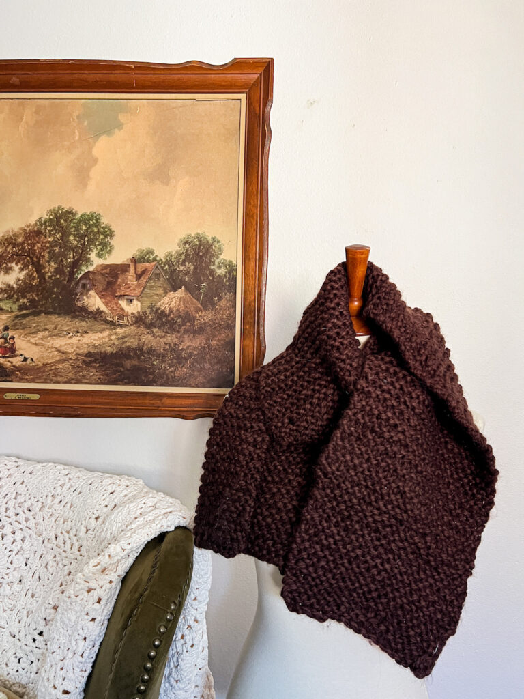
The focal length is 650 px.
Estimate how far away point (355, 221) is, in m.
1.26
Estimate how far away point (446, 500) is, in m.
0.93
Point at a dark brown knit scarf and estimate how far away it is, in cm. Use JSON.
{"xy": [354, 472], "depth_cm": 88.6}
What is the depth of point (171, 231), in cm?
129.1
